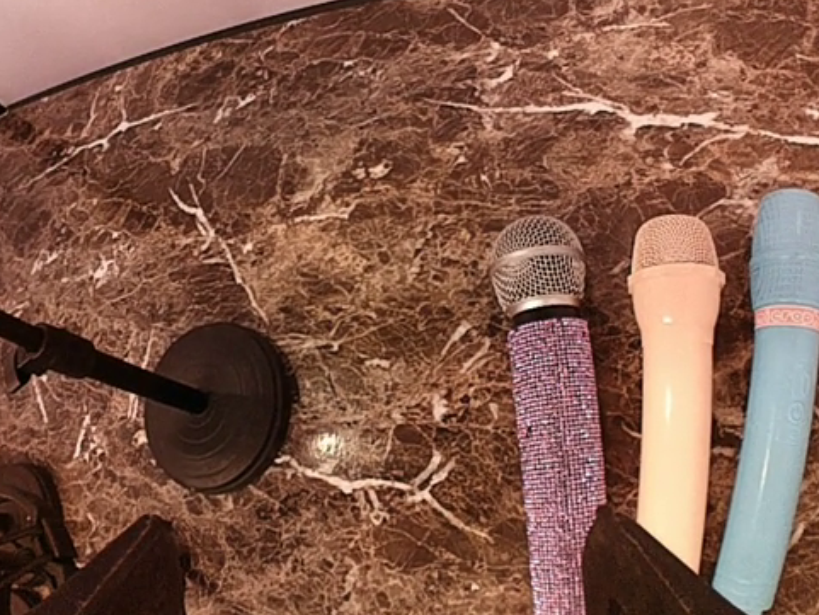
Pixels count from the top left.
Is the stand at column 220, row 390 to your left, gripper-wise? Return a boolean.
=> True
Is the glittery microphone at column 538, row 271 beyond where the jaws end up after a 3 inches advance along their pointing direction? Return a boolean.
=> True
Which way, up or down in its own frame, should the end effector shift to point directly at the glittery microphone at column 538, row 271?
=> You'd move down.
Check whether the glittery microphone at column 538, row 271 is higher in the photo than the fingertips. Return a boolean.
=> True.
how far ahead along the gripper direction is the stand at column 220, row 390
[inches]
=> About 8.7 inches, forward only.
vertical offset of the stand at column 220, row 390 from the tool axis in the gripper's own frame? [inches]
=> Go 5.6 inches down.
